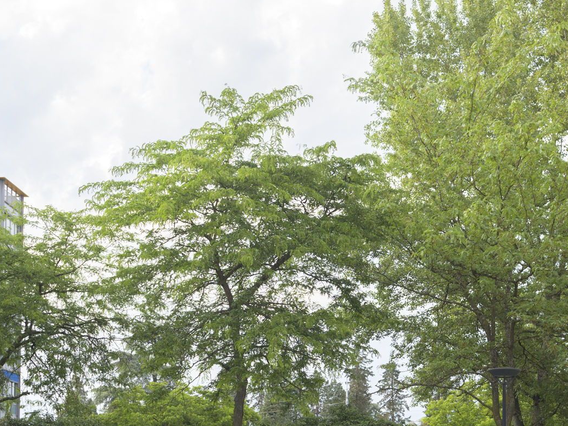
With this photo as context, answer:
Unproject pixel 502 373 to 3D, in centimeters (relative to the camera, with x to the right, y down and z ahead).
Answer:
(473, 348, 1924)

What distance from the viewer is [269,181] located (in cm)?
2378

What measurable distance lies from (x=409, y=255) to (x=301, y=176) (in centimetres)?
430

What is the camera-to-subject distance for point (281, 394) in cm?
2427

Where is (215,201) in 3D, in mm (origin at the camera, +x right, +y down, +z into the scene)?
(-1813, -303, 24234)

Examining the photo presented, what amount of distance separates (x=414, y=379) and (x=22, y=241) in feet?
41.7

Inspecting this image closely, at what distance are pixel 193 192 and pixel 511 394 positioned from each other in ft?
38.8

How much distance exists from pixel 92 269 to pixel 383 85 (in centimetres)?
1093

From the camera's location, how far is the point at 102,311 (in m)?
26.7

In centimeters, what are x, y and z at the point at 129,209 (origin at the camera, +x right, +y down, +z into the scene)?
(-397, -8, 2362)

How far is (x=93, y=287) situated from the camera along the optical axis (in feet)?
82.5

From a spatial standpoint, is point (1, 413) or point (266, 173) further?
point (1, 413)

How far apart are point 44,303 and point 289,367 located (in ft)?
23.7

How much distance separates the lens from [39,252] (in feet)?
89.9

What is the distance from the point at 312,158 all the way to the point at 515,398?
1031 centimetres

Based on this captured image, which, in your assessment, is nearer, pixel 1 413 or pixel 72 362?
pixel 72 362

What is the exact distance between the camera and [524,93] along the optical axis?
1148 inches

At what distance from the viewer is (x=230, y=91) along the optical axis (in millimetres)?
25903

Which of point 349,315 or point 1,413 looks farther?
point 1,413

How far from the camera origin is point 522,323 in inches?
1025

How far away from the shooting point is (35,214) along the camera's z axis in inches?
1092
